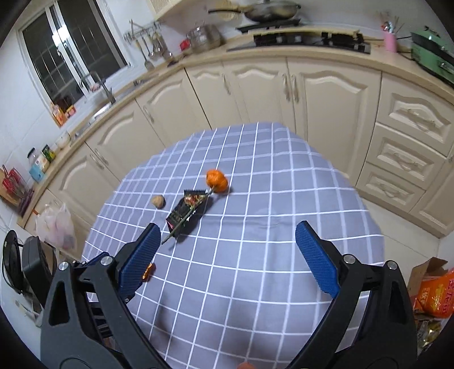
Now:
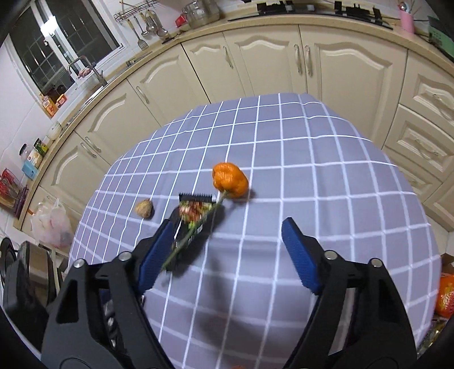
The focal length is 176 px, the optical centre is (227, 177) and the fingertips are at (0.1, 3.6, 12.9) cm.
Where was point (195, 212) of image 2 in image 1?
[194, 200]
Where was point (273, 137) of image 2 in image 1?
[248, 155]
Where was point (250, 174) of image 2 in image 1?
[230, 179]
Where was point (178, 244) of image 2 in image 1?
[182, 219]
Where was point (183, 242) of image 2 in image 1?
[186, 217]
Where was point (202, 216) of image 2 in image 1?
[197, 202]
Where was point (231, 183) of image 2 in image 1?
[216, 181]
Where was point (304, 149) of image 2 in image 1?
[267, 162]
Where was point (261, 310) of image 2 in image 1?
[233, 259]
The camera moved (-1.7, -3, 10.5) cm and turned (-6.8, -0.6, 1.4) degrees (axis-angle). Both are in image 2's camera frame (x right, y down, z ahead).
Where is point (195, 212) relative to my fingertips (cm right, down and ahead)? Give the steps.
In image 1: (194, 200)
Lens distortion: small
With the camera's turn undone = (194, 200) rotated by (6.8, 0.6, -1.4) degrees = (196, 180)
Parallax in y = 180 - 212 = -32 px
Pixels from centre = 180 - 177 = 3 px
Depth = (focal length * move down - pixels from centre * move ahead) / parallax = (176 * (-3) - 3 * 10.5) / (-32) = (-528 - 31.5) / (-32) = -559.5 / (-32) = 17.5 cm
Right of the camera ≈ -3.3 cm
Down from the camera ≈ 3.6 cm
Offset = (right, down, depth) - fingertips = (-3.3, 3.6, 17.5) - (0.1, 3.6, 12.9) = (-3.4, 0.0, 4.6) cm
Between the fingers? no
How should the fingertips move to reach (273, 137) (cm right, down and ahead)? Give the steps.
In image 1: (248, 155)
Lens distortion: too large to triangulate
Estimated depth ≈ 20.7 cm
Right of the camera ≈ 5.6 cm
Down from the camera ≈ -4.8 cm
Offset = (right, down, depth) - fingertips = (5.6, -4.8, 20.7) - (0.1, 3.6, 12.9) = (5.5, -8.4, 7.8) cm
Between the fingers? no
